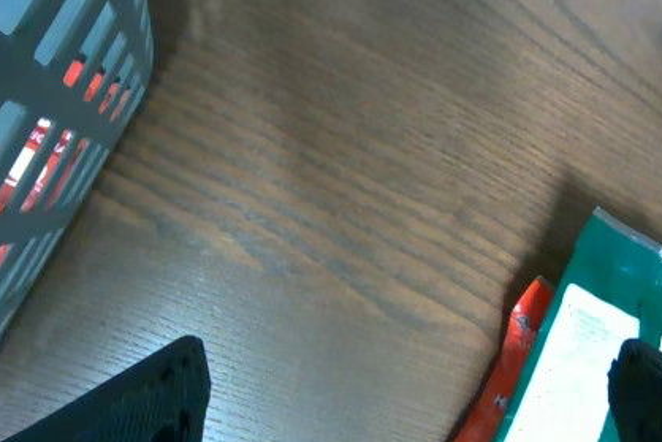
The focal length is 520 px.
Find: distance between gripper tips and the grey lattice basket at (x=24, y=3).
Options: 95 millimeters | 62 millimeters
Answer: 95 millimeters
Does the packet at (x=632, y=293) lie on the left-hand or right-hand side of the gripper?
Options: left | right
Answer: right
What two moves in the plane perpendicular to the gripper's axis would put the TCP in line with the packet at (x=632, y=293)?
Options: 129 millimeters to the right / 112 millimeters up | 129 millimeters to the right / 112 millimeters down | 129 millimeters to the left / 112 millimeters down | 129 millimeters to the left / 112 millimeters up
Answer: 129 millimeters to the right / 112 millimeters down
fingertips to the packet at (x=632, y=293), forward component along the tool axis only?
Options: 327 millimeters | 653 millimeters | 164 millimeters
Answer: 164 millimeters
